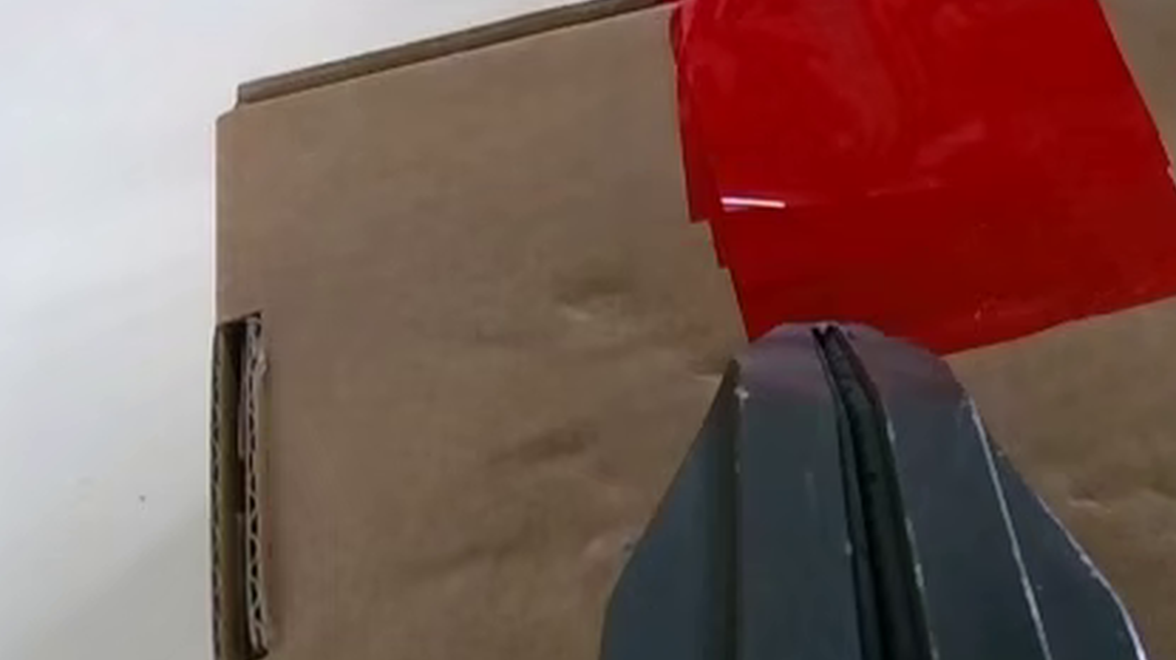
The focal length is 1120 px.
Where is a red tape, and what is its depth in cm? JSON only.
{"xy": [933, 123], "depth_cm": 12.6}
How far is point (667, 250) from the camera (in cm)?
12.0
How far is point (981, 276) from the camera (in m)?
0.117
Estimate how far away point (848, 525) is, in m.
0.065
